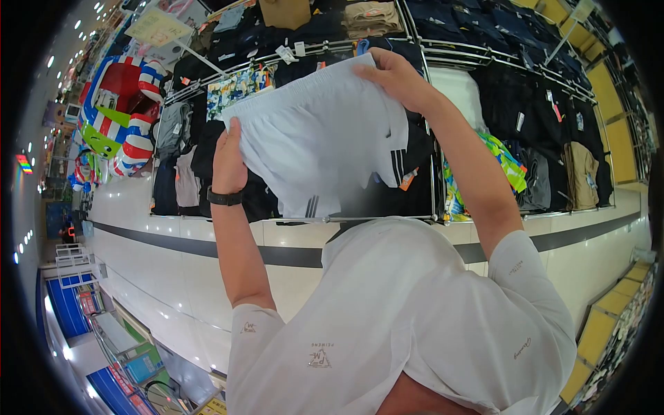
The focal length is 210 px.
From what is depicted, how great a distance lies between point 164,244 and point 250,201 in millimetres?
1601

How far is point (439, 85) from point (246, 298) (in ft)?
3.56

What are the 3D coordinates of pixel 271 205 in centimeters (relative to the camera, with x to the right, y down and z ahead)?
(-27.8, 1.3, 83.2)

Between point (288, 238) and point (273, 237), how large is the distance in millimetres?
150

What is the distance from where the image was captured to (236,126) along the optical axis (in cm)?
29.2

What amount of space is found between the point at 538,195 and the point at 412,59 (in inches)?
30.40

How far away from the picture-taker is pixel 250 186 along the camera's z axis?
754 millimetres

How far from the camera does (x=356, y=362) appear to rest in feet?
0.59

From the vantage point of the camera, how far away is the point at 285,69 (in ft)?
2.58

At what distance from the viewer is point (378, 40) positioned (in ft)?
2.16

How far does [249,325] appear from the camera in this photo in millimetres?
272

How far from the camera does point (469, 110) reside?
31.03 inches

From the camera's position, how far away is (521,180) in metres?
0.57

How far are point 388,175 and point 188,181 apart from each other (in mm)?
982

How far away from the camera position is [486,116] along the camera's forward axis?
74.1 centimetres

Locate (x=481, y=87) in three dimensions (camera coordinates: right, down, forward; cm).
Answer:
(67.0, -54.4, 73.5)

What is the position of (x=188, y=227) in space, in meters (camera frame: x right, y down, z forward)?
(-1.702, 0.287, 1.954)

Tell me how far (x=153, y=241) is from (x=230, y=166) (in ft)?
6.74
